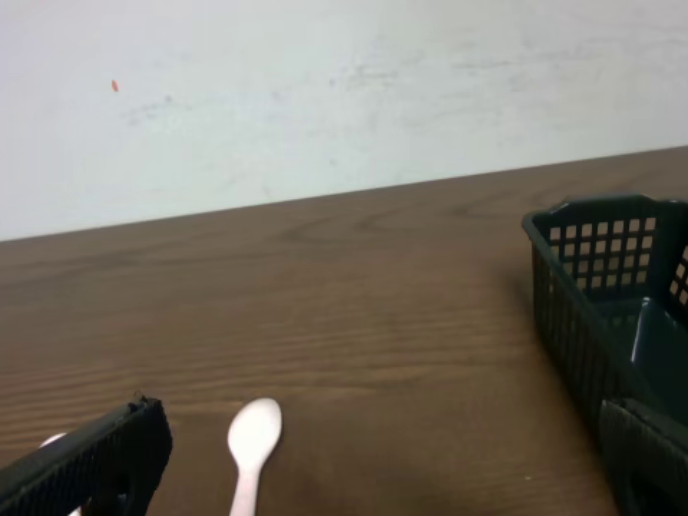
Question: If a hand at the photo's centre reaches for the black basket @ (591,330), does it go left or right?
Answer: Right

Question: Would pulling the black basket @ (591,330) to the left bring it closer to the centre of the photo?
Answer: Yes

